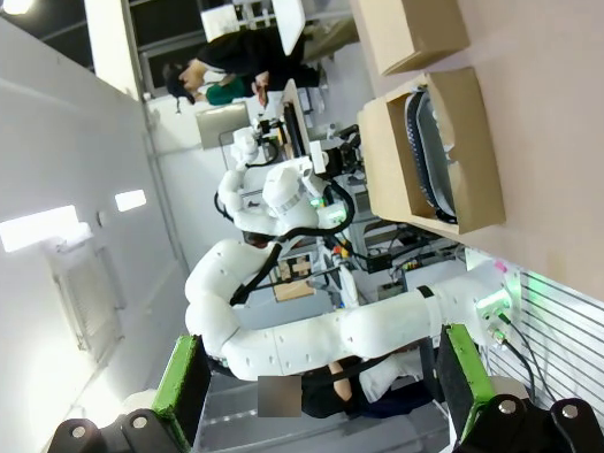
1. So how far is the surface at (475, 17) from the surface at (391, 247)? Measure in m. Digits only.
2.28
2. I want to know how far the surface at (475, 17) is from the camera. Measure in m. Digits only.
0.51
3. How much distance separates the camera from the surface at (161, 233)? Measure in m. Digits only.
5.27
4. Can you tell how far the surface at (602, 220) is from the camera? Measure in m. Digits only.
0.39
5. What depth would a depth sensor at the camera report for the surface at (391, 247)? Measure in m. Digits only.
2.72
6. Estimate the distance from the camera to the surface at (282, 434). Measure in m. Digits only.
3.96
